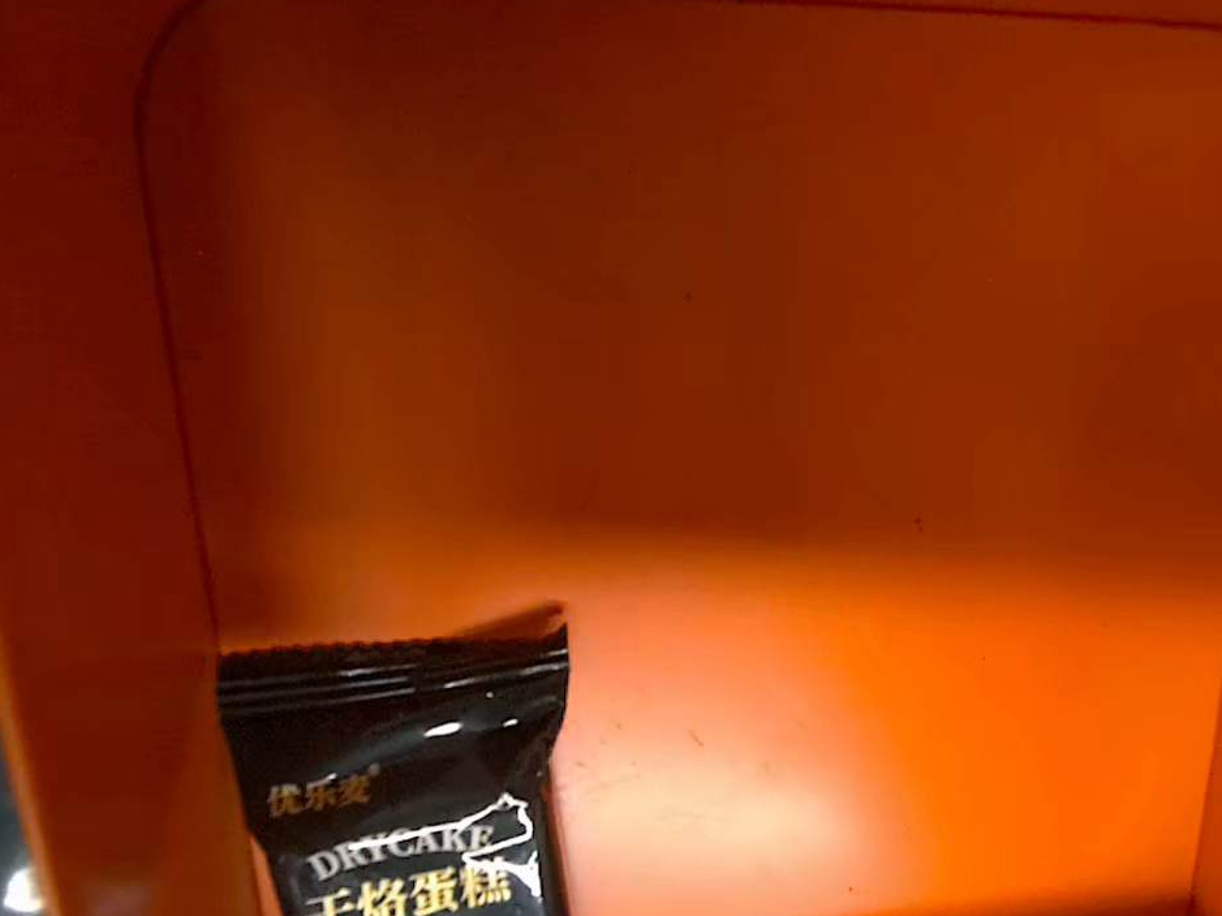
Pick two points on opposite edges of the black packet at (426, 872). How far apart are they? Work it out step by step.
Real size: about 4.2 cm
Edges: (278, 891), (557, 856)
Size in pixels = sqrt((557 - 278)^2 + (891 - 856)^2) = 281 px
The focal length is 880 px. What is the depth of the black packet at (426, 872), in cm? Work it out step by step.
Depth = focal length * real size / size in pixels = 880 * 4.2 / 281 = 13.2 cm
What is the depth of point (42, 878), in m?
0.084
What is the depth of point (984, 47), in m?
0.138
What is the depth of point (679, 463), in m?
0.145
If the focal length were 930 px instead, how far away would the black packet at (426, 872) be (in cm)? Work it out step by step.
Depth = focal length * real size / size in pixels = 930 * 4.2 / 281 = 13.9 cm
